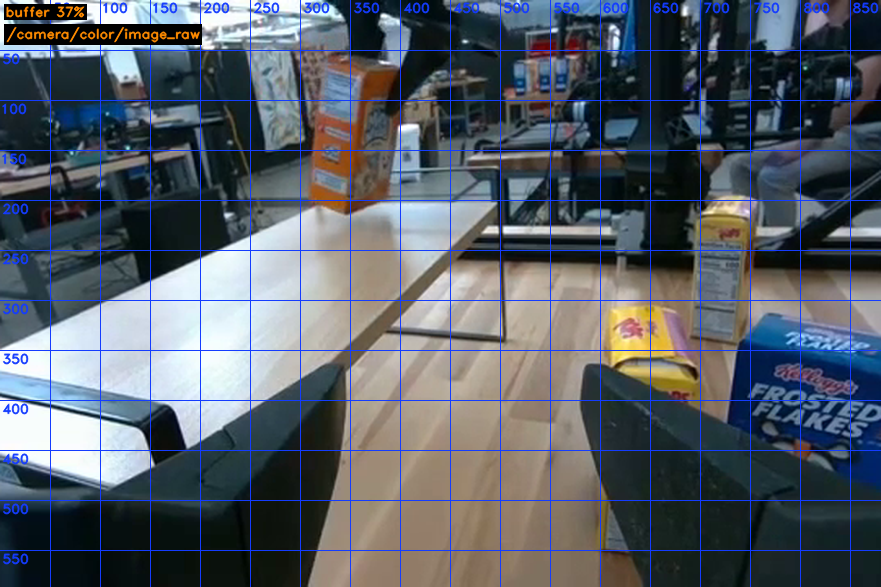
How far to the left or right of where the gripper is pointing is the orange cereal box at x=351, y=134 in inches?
2.7 inches to the left
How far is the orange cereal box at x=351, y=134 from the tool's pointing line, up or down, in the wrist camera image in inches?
1.3 inches up
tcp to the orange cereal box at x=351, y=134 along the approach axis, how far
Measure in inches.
13.9 inches
